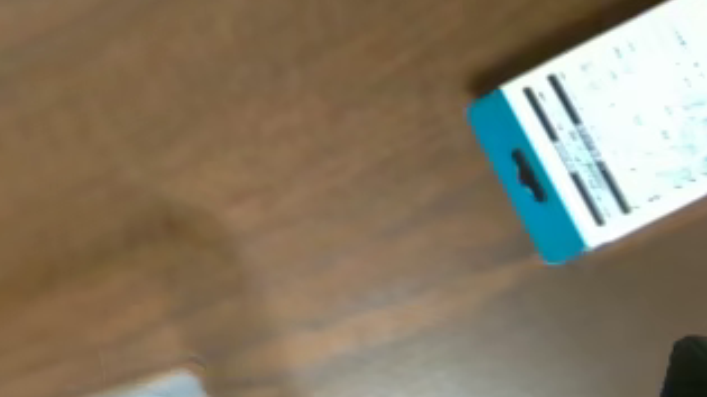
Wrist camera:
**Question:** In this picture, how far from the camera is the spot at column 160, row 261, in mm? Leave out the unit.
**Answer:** 360

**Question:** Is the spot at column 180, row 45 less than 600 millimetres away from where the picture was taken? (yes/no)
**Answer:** yes

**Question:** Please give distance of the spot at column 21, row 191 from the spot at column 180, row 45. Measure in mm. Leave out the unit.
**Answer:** 115

